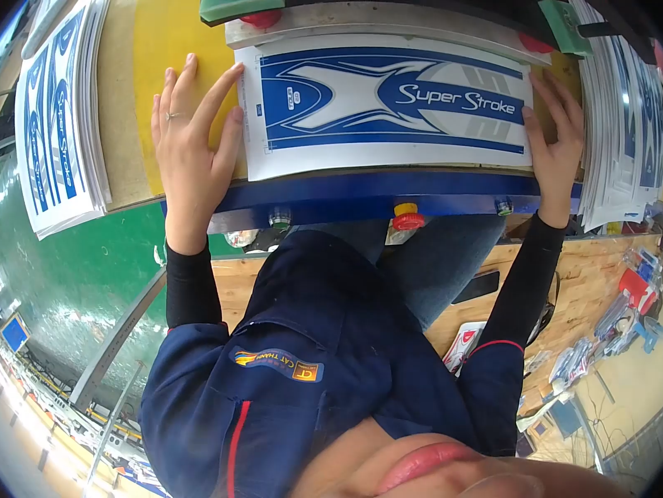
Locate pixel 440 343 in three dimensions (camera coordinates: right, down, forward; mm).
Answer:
(354, 304, 731)

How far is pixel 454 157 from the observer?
8.63 inches

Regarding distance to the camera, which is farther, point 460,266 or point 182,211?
point 460,266

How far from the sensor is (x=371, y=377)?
0.217 m

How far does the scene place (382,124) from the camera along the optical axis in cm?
20.6

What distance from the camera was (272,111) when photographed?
0.199 m

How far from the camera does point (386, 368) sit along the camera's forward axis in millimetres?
235

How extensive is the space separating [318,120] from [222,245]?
4.990 ft

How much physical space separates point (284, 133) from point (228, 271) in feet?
1.566

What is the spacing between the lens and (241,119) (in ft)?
0.640

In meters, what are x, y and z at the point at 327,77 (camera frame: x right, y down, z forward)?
(-0.003, -0.150, 0.186)

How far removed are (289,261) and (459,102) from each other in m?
0.364

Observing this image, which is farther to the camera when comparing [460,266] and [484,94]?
[460,266]

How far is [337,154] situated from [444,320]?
0.642 meters

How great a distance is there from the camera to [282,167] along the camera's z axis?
0.727 feet

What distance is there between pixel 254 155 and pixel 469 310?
2.346 ft

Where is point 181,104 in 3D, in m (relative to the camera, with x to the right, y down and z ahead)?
(-0.133, -0.129, 0.170)

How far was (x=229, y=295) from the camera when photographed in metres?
0.631

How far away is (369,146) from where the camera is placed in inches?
8.49

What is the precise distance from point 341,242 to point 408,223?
192 millimetres
